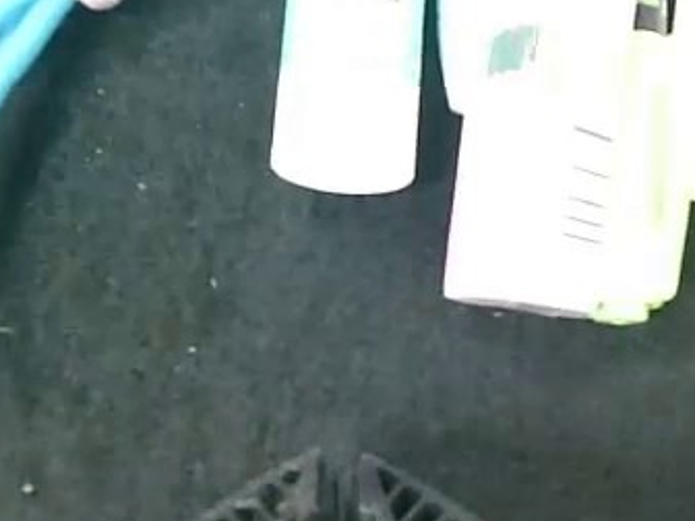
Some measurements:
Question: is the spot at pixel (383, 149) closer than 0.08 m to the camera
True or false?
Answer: False

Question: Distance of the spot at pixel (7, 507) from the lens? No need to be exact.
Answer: 0.14 m

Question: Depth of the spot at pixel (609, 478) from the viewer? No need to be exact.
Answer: 0.14 m

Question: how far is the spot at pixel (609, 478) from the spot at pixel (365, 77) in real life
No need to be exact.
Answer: 0.07 m

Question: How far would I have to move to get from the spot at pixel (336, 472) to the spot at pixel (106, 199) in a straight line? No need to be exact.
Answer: 0.05 m

